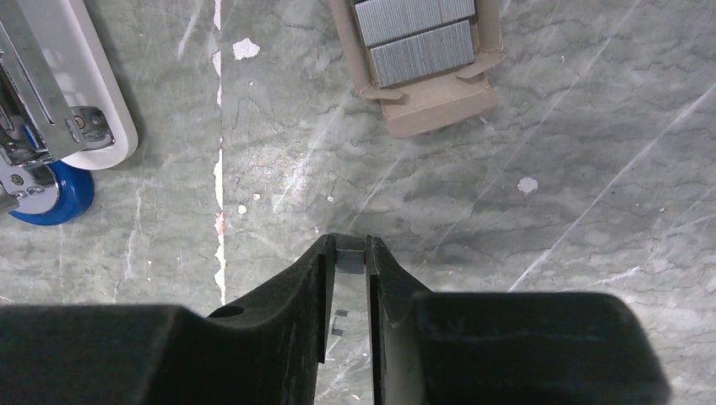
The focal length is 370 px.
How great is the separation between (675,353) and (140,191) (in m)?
0.254

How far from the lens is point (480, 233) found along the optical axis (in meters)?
0.149

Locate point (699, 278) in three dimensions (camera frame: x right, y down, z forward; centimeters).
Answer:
(14.5, 3.3, 15.6)

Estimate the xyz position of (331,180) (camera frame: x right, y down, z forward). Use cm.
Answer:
(-1.3, -0.8, 14.0)

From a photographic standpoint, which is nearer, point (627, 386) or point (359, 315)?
point (627, 386)

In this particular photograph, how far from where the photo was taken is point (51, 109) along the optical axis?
0.346 ft

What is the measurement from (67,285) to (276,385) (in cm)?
16.1

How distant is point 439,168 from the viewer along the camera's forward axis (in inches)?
5.40

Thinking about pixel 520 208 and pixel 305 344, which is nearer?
pixel 305 344

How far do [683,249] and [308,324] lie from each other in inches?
6.28

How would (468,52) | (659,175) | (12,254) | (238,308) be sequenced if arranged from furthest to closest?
(12,254), (659,175), (468,52), (238,308)

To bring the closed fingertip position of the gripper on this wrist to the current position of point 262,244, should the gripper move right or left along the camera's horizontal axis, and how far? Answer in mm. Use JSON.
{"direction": "left", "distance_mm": 37}

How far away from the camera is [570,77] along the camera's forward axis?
0.400 ft

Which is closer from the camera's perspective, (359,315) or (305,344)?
(305,344)

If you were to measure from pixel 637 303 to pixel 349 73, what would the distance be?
0.160m

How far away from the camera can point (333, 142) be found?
0.438ft

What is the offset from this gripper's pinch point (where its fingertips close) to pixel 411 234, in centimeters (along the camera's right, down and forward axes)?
(2.5, -0.5, 0.1)

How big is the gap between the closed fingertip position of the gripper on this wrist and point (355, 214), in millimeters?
14

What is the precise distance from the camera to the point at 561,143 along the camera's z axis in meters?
0.132

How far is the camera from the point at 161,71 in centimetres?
12.4

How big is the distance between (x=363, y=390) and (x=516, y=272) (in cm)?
10.2

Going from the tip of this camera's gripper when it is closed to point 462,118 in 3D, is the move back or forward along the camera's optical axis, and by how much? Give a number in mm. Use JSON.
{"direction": "back", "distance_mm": 29}

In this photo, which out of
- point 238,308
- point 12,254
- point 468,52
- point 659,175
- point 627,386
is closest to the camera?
point 627,386

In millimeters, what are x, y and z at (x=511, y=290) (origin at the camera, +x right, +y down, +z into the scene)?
(65, 40, 162)

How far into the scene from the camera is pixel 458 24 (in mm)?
110

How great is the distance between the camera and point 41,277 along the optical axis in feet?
0.538

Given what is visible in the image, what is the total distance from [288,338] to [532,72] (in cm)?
11.2
